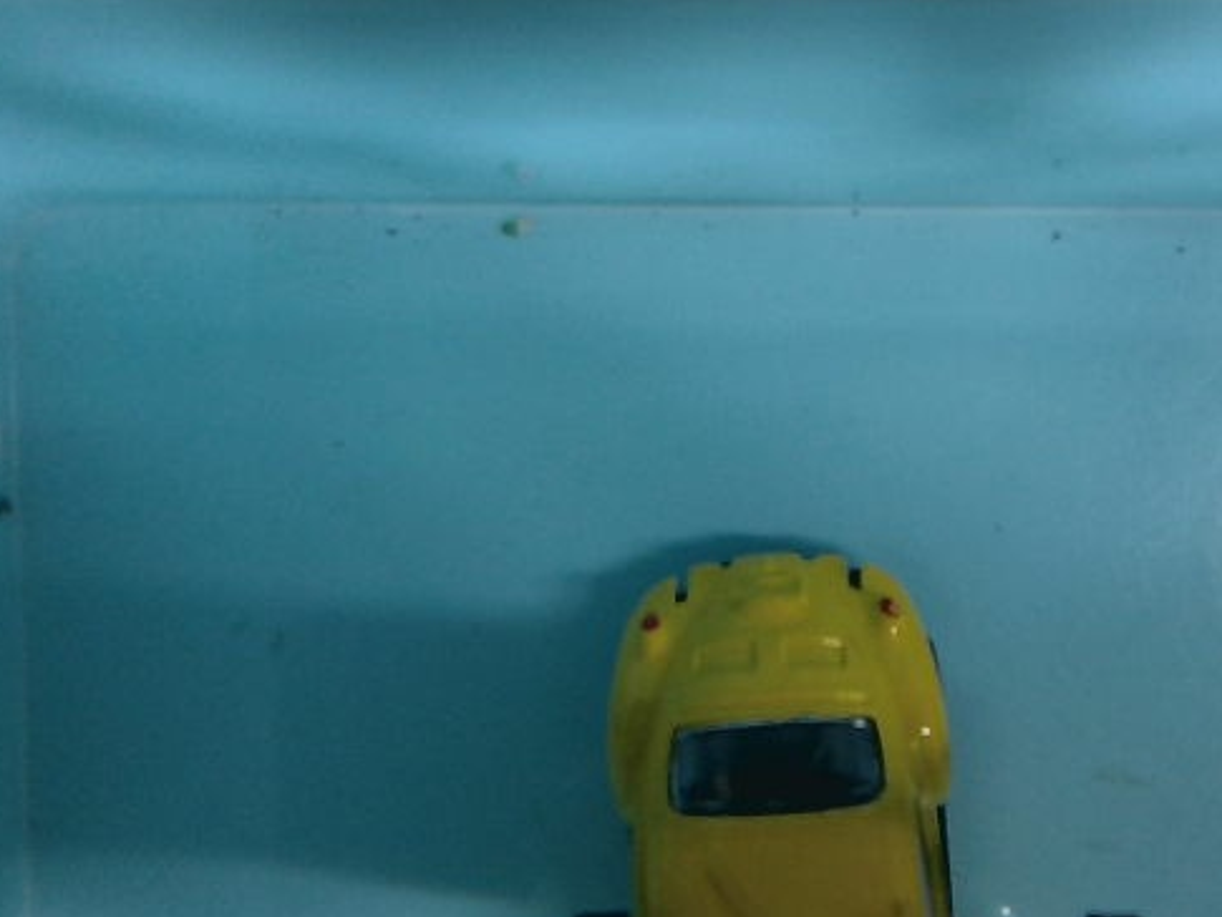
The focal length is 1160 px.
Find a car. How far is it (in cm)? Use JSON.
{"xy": [779, 731], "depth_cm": 14.8}
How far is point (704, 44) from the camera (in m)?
0.098
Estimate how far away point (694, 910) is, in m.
0.140
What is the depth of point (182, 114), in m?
0.123
